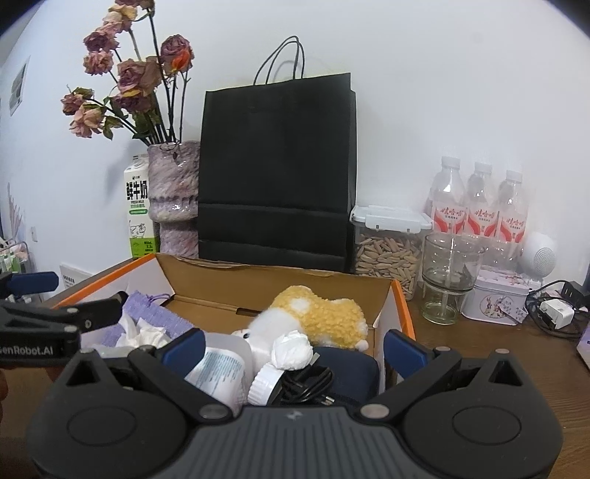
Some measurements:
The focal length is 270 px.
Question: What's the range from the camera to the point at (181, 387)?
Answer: 6.4 cm

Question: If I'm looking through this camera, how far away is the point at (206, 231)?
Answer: 45.4 cm

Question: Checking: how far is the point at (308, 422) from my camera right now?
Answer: 5.3 cm

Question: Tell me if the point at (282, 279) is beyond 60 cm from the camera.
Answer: no

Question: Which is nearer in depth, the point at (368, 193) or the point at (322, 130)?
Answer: the point at (322, 130)

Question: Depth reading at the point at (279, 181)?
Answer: 39.3 cm

